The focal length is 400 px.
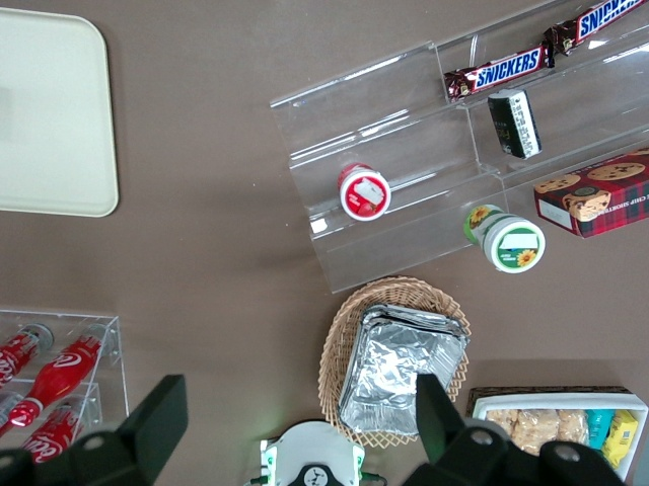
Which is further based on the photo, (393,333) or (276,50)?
(393,333)

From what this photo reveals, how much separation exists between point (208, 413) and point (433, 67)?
645 mm

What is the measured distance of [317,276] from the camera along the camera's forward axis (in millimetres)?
623

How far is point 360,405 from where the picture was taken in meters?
0.59

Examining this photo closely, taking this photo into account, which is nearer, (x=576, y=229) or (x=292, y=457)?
(x=576, y=229)

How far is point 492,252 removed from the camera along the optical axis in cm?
38.3

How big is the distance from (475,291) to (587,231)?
250mm

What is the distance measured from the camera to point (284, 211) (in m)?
0.59

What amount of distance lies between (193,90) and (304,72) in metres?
0.15

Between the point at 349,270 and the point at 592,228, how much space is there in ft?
0.89

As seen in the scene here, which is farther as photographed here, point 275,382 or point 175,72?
point 275,382

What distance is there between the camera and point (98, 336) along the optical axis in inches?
23.89

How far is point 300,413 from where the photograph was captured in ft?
2.28

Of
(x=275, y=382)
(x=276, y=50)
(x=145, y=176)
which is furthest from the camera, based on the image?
(x=275, y=382)

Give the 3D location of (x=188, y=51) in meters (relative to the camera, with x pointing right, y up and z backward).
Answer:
(-0.180, 0.239, -0.511)

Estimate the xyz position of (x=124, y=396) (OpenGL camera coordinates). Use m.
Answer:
(-0.341, -0.259, -0.670)

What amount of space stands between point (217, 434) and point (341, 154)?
0.52m

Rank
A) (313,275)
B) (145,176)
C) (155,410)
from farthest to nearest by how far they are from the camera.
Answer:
1. (313,275)
2. (145,176)
3. (155,410)

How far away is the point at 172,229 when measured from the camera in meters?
0.59

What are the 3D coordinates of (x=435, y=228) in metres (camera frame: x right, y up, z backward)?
(0.134, 0.015, -0.515)

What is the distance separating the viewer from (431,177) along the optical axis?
1.906ft

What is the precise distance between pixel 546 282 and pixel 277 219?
43.4 cm

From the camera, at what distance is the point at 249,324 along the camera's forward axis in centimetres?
64.0
